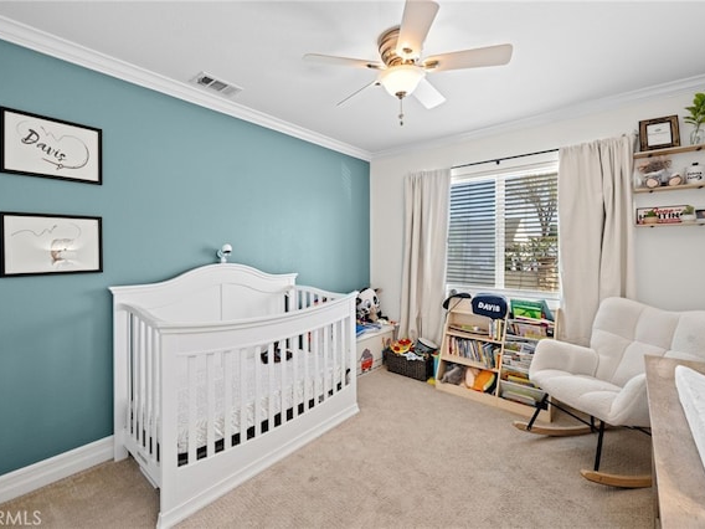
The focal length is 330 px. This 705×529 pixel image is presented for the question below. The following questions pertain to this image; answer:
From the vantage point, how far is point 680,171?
2407 mm

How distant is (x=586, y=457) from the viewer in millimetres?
2093

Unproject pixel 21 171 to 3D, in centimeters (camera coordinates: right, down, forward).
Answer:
(-176, -49, 170)

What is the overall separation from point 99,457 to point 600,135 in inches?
166

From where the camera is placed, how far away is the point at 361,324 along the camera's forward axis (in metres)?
3.64

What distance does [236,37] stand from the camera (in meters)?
1.81

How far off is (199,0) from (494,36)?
4.99 feet

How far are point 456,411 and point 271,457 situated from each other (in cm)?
151

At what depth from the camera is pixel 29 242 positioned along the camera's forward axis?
68.3 inches

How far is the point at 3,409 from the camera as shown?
1677 mm

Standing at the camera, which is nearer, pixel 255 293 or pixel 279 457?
pixel 279 457

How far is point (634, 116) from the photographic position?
8.43ft

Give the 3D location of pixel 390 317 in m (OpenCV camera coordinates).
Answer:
(0.45, 0.64, 4.02)

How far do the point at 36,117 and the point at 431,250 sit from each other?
323cm

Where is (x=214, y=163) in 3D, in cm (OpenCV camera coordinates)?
(-109, -79, 256)

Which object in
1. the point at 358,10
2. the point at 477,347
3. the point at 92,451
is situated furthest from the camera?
the point at 477,347

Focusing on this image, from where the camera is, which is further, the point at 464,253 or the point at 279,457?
the point at 464,253

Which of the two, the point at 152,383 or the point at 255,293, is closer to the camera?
the point at 152,383

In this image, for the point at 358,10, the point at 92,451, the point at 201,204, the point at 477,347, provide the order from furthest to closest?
1. the point at 477,347
2. the point at 201,204
3. the point at 92,451
4. the point at 358,10

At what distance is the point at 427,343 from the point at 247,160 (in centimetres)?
249

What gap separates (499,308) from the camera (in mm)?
2947

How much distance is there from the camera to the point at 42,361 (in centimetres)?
179

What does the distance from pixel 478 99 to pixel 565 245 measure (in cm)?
138
